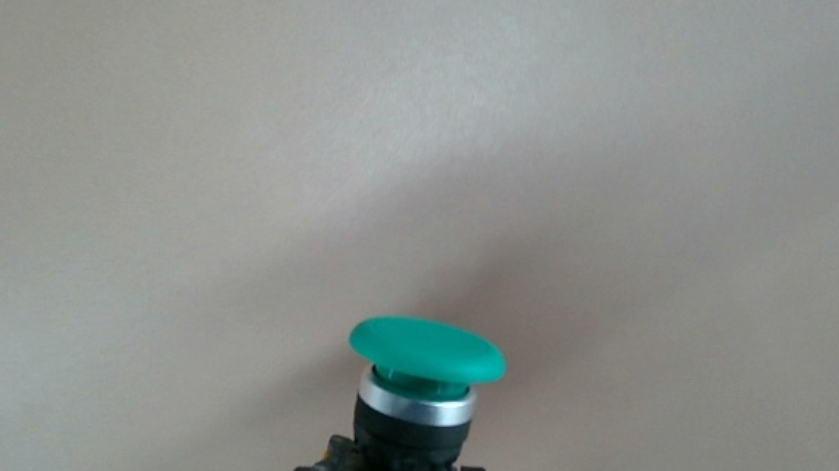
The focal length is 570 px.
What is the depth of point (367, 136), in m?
0.304
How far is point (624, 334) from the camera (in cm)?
32.4
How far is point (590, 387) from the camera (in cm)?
33.1
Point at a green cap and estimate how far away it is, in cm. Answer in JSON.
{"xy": [430, 359], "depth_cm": 13.3}
